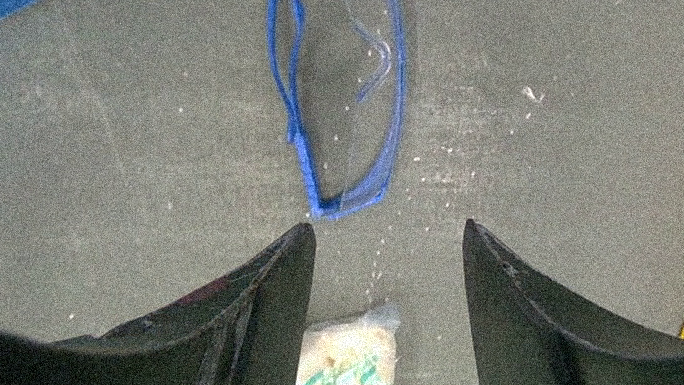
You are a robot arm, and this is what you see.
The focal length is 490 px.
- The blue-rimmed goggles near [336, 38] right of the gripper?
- no
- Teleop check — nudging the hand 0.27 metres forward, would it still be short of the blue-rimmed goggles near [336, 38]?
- no
